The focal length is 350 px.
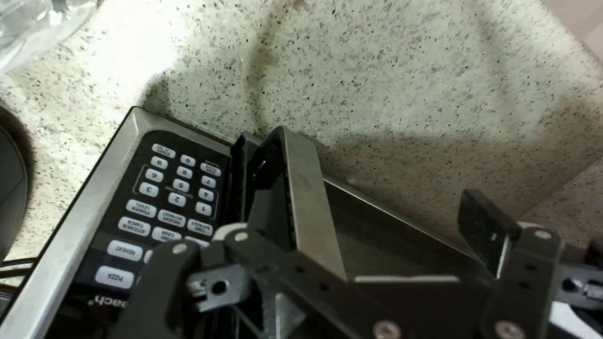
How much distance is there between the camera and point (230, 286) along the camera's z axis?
115 mm

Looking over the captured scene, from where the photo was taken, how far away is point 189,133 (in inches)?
11.41

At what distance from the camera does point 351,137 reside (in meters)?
0.353

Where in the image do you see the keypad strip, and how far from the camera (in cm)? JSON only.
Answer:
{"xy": [175, 188], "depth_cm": 23.2}

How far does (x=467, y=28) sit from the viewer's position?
299 millimetres

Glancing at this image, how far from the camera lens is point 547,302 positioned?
80 mm

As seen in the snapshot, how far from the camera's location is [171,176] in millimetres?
238

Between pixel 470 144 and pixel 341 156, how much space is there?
14.2cm

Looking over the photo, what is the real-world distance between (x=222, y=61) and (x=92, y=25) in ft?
0.326

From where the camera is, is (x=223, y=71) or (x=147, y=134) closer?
(x=147, y=134)

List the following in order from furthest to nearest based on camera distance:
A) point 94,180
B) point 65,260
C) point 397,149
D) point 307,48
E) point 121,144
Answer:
point 397,149 > point 307,48 > point 121,144 > point 94,180 > point 65,260

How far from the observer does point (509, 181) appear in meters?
0.413

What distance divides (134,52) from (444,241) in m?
0.390

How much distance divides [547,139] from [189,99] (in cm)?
37.8

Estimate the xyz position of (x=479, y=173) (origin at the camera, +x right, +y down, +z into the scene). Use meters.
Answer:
(0.204, 0.004, 0.402)

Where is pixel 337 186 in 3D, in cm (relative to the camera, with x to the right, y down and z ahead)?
(3.4, 1.6, 35.4)

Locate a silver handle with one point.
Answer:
[311,197]

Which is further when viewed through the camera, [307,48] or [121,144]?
[307,48]

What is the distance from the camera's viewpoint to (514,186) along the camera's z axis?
0.418 m
